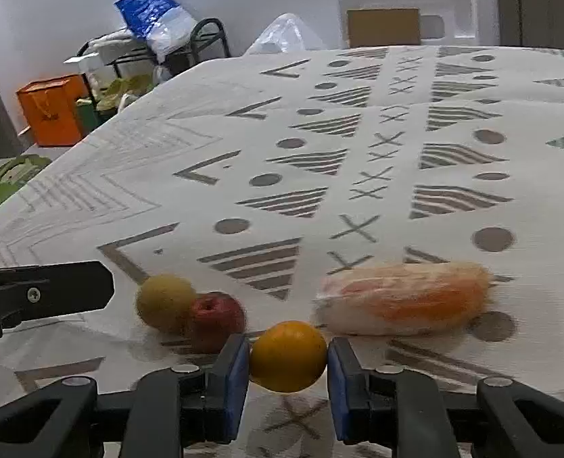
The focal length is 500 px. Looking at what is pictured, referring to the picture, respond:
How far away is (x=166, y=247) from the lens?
0.250 metres

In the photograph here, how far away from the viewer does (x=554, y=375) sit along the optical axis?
0.149 meters

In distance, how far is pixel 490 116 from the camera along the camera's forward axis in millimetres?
290

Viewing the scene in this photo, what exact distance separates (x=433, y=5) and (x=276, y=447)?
1.559 m

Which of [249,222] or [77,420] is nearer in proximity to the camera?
[77,420]

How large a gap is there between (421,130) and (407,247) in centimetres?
11.0

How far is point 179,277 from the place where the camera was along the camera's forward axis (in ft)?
0.693

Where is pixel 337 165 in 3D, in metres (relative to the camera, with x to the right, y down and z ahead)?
(0.032, -0.036, 0.286)

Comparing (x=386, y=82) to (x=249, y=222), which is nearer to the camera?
(x=249, y=222)

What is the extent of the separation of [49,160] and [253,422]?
2447 mm

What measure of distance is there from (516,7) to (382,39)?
17.72 inches

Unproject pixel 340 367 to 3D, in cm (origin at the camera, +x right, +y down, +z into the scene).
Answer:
(1.3, 3.1, 10.9)

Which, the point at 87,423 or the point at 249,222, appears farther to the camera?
the point at 249,222

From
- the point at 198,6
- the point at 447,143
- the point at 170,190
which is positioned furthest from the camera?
the point at 198,6

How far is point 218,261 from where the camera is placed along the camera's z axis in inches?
9.21

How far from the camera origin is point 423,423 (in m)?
0.075

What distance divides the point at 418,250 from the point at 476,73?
212mm

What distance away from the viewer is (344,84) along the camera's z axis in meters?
0.379

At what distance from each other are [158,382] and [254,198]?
18.8 centimetres

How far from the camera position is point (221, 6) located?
5.708 ft

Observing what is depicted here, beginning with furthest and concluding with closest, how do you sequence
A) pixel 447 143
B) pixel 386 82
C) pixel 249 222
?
pixel 386 82 → pixel 447 143 → pixel 249 222

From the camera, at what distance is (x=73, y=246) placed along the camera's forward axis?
10.82 inches

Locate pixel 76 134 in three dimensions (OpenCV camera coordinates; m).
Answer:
(-0.990, -0.455, 2.260)
